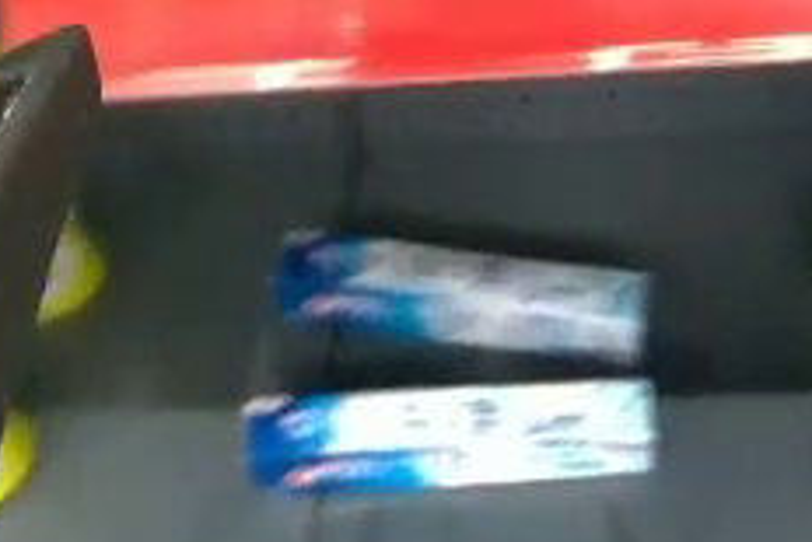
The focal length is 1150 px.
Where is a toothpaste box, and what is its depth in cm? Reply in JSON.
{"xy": [502, 435], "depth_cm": 59.5}
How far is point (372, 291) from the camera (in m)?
0.67
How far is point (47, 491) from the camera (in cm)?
63.5
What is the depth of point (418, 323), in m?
0.66
